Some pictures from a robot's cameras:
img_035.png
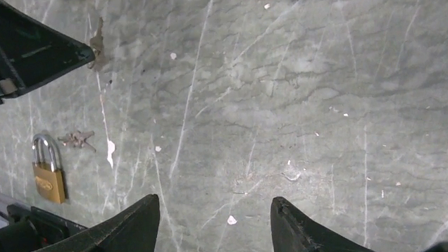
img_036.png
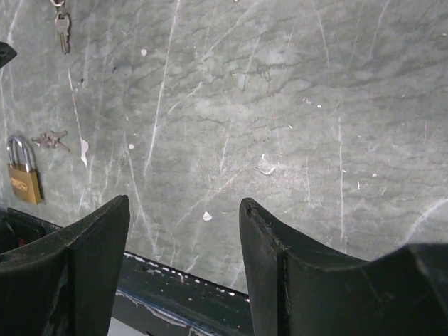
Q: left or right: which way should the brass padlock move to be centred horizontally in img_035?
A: Right
